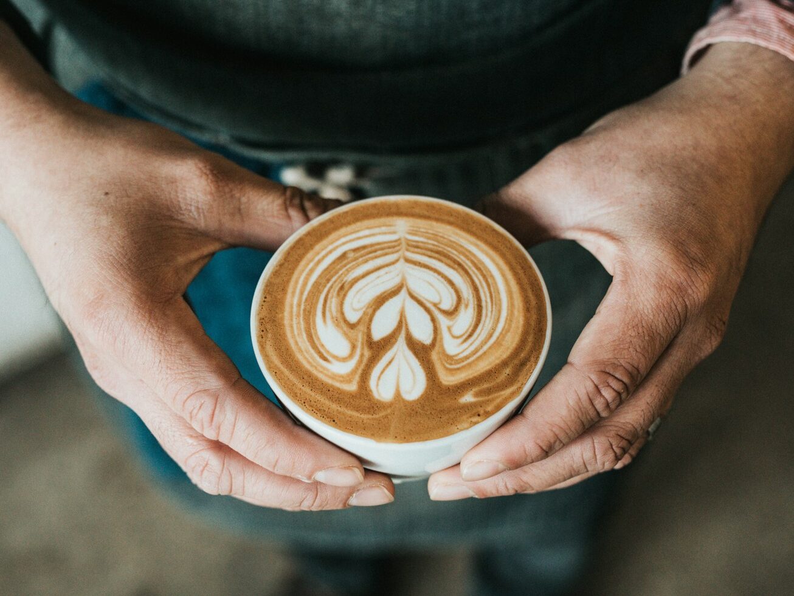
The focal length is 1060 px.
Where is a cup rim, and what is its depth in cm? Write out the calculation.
Pixel: (369, 440)
Opposite edges: (250, 321), (550, 342)
Span in the image = sqrt((550 - 250)^2 + (342 - 321)^2) = 301 px
True span ≈ 9.4 cm
Distance = focal length * true span / span in the image = 1060 * 9.4 / 301 = 33.1 cm
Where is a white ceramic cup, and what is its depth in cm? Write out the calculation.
Pixel: (399, 452)
Opposite edges: (253, 302), (479, 440)
Span in the image = sqrt((479 - 253)^2 + (440 - 302)^2) = 265 px
True span ≈ 8.2 cm
Distance = focal length * true span / span in the image = 1060 * 8.2 / 265 = 32.8 cm
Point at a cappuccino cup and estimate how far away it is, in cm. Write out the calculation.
Pixel: (401, 331)
Opposite edges: (251, 319), (549, 341)
Span in the image = sqrt((549 - 251)^2 + (341 - 319)^2) = 299 px
True span ≈ 9.8 cm
Distance = focal length * true span / span in the image = 1060 * 9.8 / 299 = 34.7 cm
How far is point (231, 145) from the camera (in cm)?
42.6
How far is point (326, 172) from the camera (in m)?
0.434
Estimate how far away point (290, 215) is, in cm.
36.1
